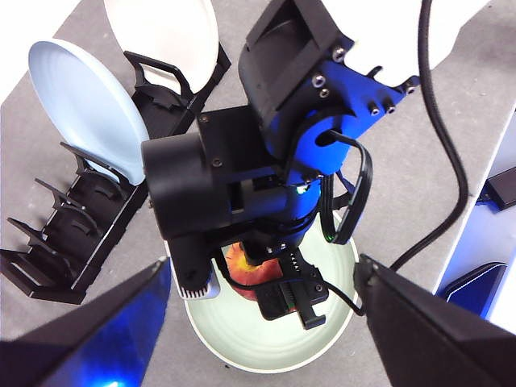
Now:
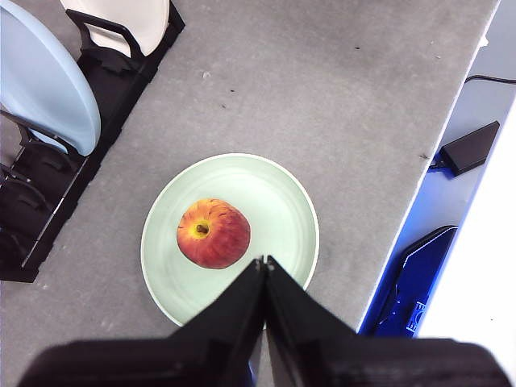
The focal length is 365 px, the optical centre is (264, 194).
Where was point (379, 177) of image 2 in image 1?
[422, 214]
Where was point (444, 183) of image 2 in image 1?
[489, 217]
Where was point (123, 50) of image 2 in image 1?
[174, 88]
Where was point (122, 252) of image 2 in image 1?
hidden
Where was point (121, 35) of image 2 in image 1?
[172, 75]
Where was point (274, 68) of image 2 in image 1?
hidden
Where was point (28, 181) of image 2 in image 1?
[82, 208]
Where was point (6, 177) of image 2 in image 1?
[62, 203]
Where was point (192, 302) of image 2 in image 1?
[229, 332]
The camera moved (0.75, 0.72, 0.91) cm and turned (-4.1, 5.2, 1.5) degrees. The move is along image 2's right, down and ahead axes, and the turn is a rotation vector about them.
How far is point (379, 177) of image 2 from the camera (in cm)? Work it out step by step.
In image 1: (422, 214)
Lens distortion: small
With the camera's turn undone = (422, 214) rotated by (4.1, -5.2, -1.5) degrees = (384, 184)
Shift in y = 184 - 177 = 7 px, too small to triangulate
Depth by eye ≈ 40.2 cm
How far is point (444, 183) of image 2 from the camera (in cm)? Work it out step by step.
In image 1: (489, 217)
Lens distortion: small
With the camera's turn undone = (489, 217) rotated by (4.1, -5.2, -1.5) degrees = (445, 185)
Shift in y = 185 - 183 = 2 px, too small to triangulate
Depth by eye ≈ 111.0 cm
